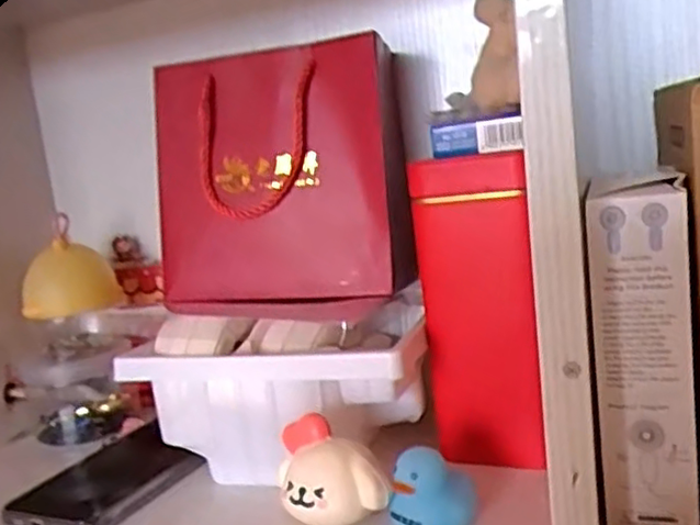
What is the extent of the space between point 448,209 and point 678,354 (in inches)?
5.76

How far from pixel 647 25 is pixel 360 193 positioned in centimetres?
20.4

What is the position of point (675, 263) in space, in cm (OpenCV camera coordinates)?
(13.6, 0.0, 30.7)

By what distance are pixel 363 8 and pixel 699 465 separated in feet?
1.227

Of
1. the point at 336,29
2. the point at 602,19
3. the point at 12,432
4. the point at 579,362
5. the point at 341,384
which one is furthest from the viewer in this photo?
the point at 12,432

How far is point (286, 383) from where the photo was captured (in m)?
0.415

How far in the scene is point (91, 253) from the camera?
570 mm

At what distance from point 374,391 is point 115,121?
0.385m

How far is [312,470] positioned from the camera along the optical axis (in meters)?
0.385

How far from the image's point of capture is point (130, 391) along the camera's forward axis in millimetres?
566

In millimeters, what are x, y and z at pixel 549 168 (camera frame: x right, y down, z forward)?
(75, -35, 277)

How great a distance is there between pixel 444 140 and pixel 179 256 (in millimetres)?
188

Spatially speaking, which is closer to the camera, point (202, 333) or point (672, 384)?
point (672, 384)

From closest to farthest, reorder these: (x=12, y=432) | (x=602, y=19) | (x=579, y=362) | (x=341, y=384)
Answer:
(x=579, y=362), (x=341, y=384), (x=602, y=19), (x=12, y=432)

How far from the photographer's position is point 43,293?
524 mm

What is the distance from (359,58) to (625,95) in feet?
0.561

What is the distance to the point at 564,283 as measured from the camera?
28.4 centimetres

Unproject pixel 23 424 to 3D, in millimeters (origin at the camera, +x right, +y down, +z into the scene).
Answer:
(-260, 129, 583)

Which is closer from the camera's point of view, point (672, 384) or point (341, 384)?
point (672, 384)

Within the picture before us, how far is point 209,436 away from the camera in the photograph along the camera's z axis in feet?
1.459

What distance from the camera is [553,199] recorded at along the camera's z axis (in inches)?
10.95

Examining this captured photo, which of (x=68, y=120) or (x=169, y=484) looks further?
(x=68, y=120)

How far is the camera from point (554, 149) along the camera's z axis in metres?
0.275
